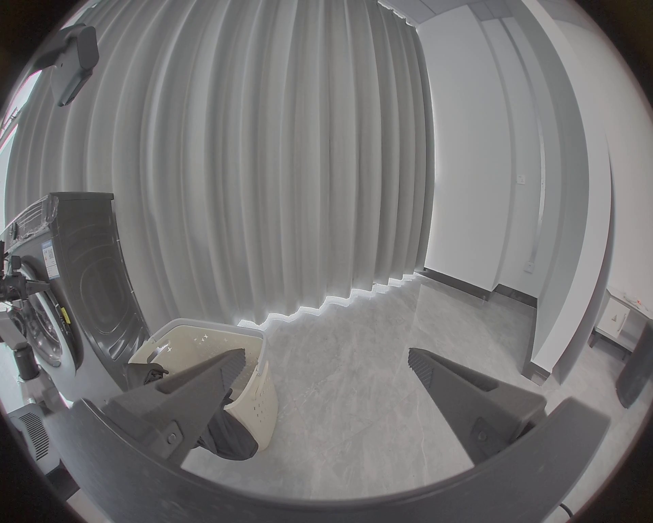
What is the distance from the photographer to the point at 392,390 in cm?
60.1

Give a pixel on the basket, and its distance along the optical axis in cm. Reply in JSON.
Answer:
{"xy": [197, 341], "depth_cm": 50.6}

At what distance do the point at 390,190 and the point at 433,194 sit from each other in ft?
2.098

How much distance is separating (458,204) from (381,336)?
1312mm

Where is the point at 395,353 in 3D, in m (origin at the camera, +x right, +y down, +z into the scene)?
(0.346, 0.462, 0.797)

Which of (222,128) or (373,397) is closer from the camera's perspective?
(373,397)

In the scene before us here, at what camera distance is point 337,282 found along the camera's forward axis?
48.75 inches

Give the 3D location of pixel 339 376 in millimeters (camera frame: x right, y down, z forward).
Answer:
(57, 501, 686)

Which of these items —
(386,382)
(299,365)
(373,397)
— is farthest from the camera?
(299,365)

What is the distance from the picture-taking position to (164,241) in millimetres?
623

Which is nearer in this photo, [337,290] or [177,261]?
[177,261]

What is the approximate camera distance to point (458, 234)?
1.352m

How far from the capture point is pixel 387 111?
1011mm

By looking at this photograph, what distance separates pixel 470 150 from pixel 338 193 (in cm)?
124.3

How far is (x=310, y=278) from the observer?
1.095m

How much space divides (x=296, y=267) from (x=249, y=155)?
648 mm

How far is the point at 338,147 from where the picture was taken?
0.963 meters

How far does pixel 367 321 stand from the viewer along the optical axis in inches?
41.74
